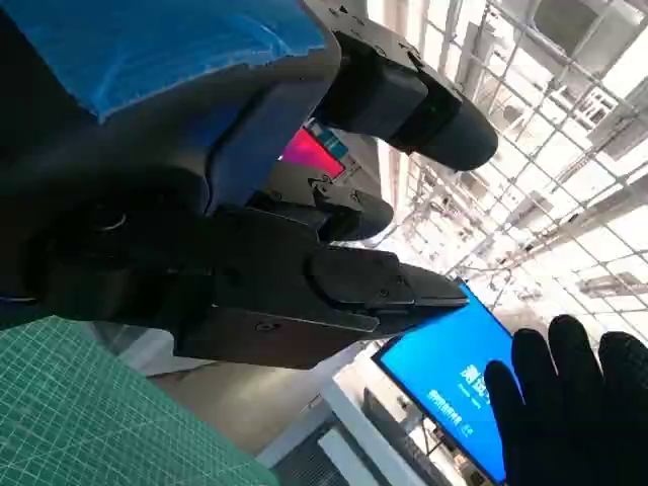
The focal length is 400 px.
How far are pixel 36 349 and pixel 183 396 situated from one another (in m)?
1.362

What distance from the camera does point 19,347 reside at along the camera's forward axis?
1.059ft

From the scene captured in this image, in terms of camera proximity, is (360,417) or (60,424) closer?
(60,424)

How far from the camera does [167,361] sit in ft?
4.777

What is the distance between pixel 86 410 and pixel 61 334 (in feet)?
0.277

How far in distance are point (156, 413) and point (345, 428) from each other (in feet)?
2.143

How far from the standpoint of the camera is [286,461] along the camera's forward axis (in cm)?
110.6

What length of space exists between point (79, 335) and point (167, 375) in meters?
1.309

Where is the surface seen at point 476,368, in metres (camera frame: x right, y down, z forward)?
(0.412, 0.329, 1.060)

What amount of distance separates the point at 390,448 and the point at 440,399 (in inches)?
8.64

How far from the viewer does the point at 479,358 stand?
1.062 meters

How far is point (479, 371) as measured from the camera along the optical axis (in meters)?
1.060

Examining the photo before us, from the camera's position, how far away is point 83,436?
1.025ft

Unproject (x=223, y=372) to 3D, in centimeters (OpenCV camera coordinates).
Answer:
(-49.0, 62.4, 195.3)

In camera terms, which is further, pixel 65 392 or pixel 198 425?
pixel 198 425

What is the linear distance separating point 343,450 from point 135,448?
68.9 centimetres

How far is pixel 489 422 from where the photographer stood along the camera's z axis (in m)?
1.050

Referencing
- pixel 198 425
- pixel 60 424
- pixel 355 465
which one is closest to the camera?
pixel 60 424

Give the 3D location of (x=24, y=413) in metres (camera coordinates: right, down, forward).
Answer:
(-0.216, 0.122, 0.285)

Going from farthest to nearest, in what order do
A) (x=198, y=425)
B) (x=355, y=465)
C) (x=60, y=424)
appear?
(x=355, y=465)
(x=198, y=425)
(x=60, y=424)

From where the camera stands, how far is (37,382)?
1.032 ft

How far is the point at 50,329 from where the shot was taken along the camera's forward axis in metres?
0.369

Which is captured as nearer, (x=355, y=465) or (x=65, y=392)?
(x=65, y=392)
